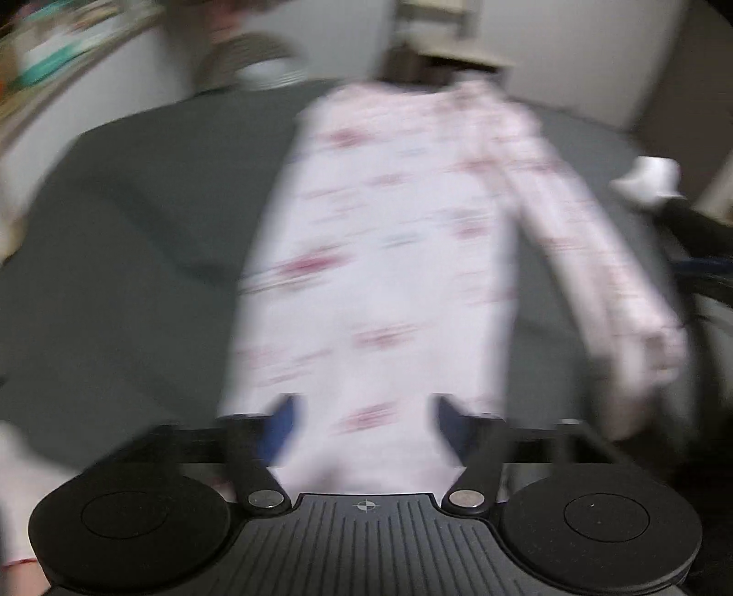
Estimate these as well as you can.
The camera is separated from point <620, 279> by 0.391m.
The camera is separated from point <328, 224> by 0.357m.
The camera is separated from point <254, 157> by 0.395m.
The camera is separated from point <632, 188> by 0.523m.
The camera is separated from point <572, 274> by 0.383m.
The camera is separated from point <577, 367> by 0.324m.
